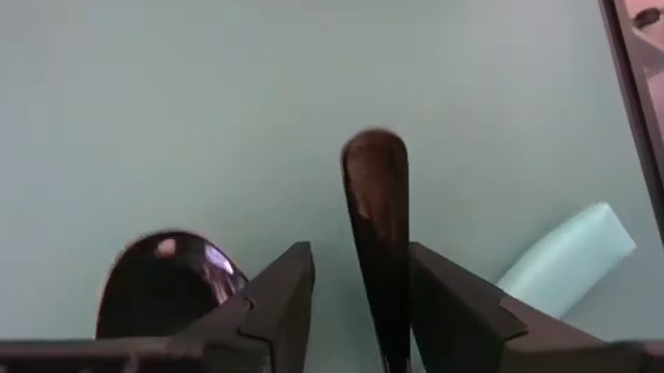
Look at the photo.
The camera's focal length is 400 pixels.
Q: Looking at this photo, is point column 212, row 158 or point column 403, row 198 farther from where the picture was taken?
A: point column 212, row 158
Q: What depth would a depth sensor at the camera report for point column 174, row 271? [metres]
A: 0.112
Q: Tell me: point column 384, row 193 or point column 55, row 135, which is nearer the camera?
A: point column 384, row 193
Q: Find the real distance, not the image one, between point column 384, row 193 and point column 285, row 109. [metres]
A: 0.064
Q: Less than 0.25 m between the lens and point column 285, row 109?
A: Yes.
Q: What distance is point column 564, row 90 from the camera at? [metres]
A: 0.174
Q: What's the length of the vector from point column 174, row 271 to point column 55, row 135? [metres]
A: 0.056
